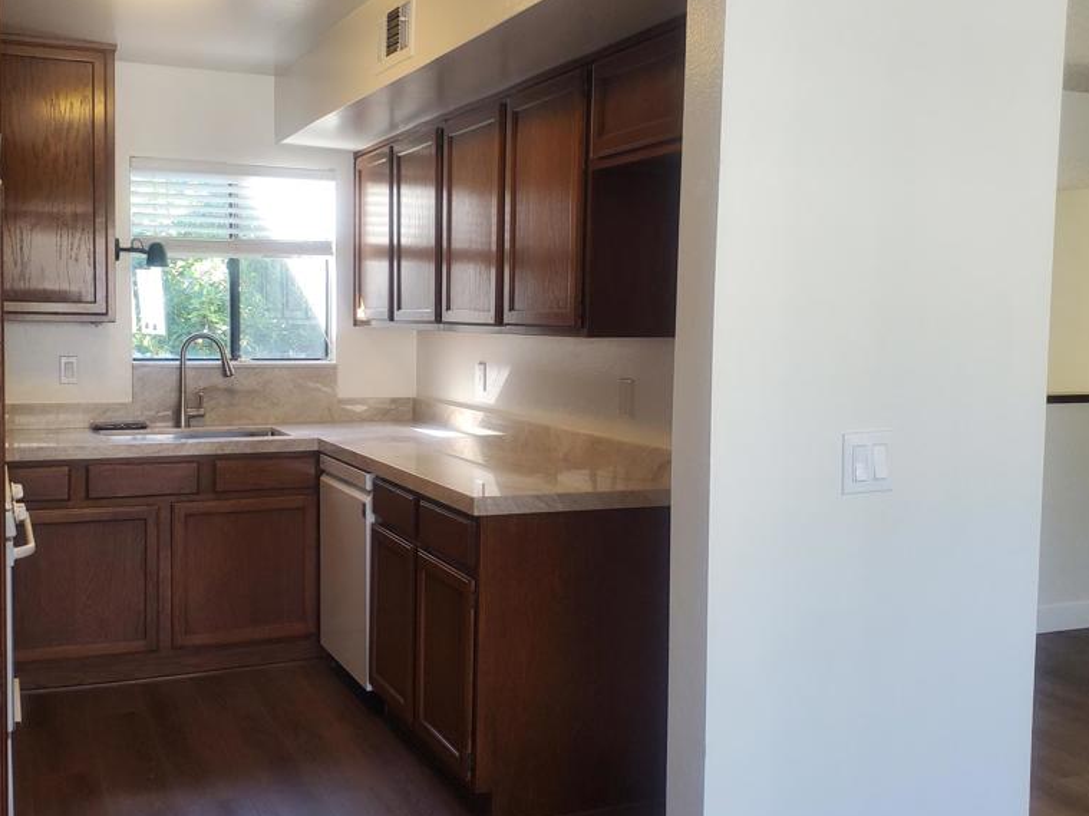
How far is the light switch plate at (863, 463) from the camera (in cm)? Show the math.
Edges: (867, 431), (867, 492)
True size ≈ 11.5 cm
Apparent size = 492 − 431 = 61 px
Focal length ≈ 1100 px
Distance = focal length × true size / apparent size = 1100 × 11.5 / 61 = 207.4 cm
